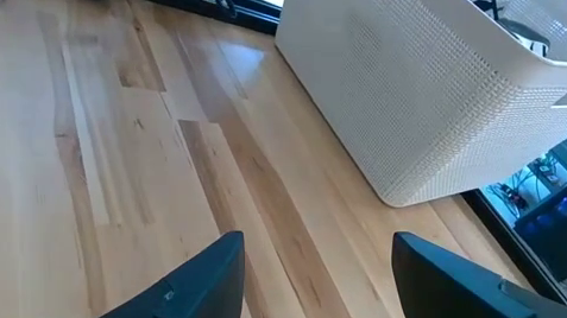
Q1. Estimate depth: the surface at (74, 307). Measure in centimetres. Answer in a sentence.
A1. Looking through the camera, the surface at (74, 307) is about 21.6 centimetres away.

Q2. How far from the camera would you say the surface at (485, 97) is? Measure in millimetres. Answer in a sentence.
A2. From the viewpoint of this photo, the surface at (485, 97) is 316 millimetres away.

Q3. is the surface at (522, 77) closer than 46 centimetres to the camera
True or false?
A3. true

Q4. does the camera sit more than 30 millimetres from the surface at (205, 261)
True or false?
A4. true

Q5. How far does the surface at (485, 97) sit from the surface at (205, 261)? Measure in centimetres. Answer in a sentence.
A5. The straight-line distance between the surface at (205, 261) and the surface at (485, 97) is 30.5 centimetres.

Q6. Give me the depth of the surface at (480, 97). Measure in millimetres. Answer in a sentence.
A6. The camera is separated from the surface at (480, 97) by 318 millimetres.

